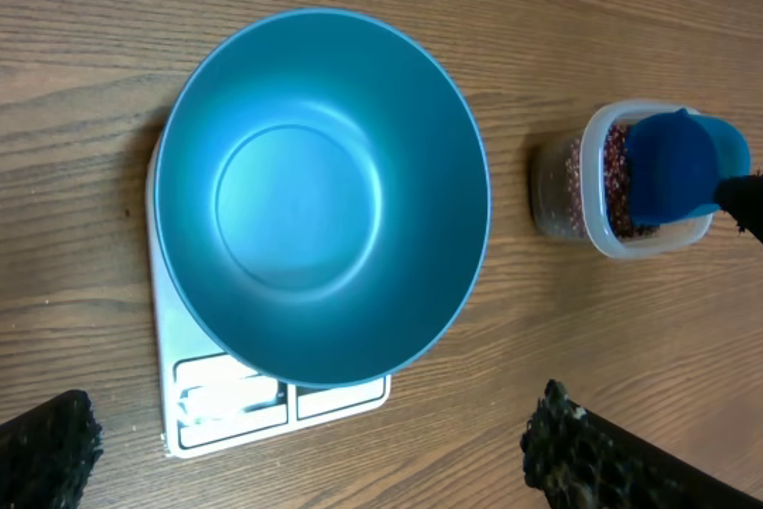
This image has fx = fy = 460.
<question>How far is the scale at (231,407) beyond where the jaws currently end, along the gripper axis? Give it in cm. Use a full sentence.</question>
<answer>The axial distance from the jaws to the scale at (231,407) is 13.5 cm.</answer>
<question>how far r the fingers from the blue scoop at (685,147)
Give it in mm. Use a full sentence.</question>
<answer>Measured at the fingertips, my distance to the blue scoop at (685,147) is 382 mm.</answer>
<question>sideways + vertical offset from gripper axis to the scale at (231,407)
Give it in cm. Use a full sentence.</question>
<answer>The alignment correction needed for the scale at (231,407) in the gripper frame is 5.4 cm to the left and 13.0 cm down.</answer>
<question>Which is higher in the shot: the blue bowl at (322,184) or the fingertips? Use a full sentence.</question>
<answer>The blue bowl at (322,184) is higher in the shot.</answer>
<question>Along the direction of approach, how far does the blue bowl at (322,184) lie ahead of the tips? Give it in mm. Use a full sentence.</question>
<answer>Ignoring sideways offset, the blue bowl at (322,184) is ahead of the fingertips along the gripper's axis by 191 mm.</answer>
